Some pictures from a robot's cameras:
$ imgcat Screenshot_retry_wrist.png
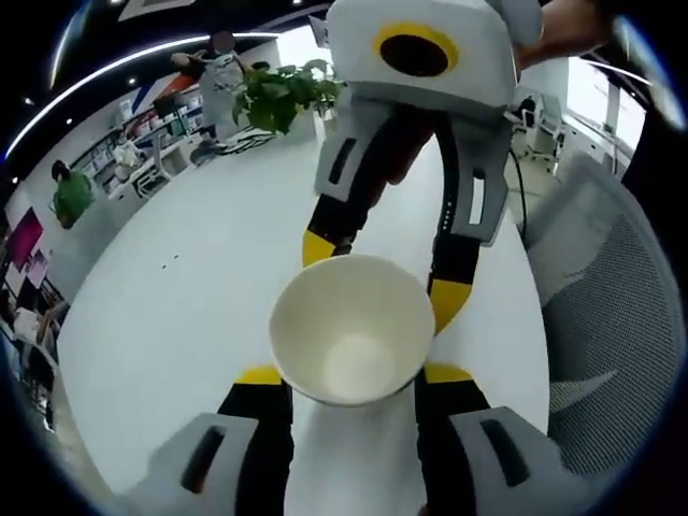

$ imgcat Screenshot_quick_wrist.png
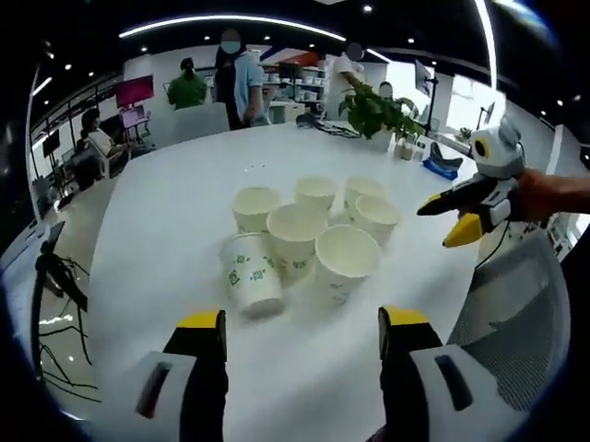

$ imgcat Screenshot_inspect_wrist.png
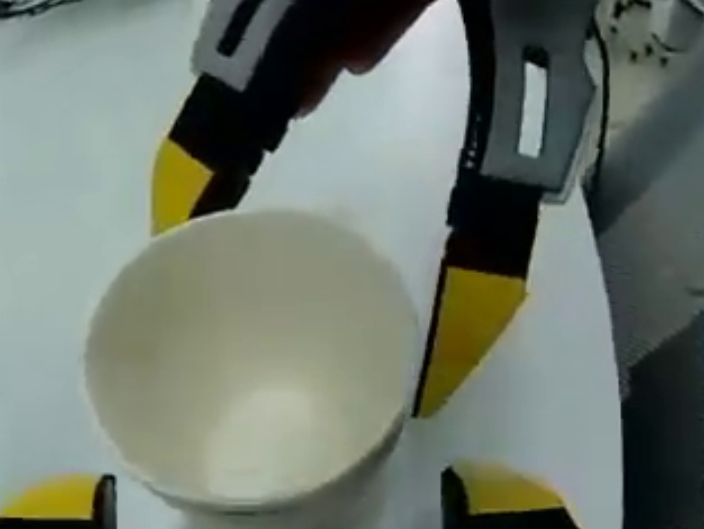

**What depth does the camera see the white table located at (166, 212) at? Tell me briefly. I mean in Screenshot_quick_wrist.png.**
36.6 centimetres from the camera.

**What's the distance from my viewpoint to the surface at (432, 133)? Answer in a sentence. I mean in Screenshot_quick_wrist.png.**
It's 252.3 centimetres away.

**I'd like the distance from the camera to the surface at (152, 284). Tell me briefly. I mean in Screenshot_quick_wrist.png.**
Looks like 22.5 centimetres.

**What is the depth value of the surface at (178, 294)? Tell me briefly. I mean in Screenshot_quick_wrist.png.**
Depth: 22.3 centimetres.

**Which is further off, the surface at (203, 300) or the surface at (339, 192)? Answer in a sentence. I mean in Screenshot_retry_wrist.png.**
The surface at (203, 300) is the more distant one.

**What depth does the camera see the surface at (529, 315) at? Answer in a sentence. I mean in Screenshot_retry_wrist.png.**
Its depth is about 19.8 centimetres.

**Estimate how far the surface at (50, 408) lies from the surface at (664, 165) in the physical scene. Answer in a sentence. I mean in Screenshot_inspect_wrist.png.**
My estimate is 42.4 centimetres.

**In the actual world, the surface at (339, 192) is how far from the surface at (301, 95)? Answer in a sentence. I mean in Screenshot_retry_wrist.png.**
I'd say 62.0 centimetres.

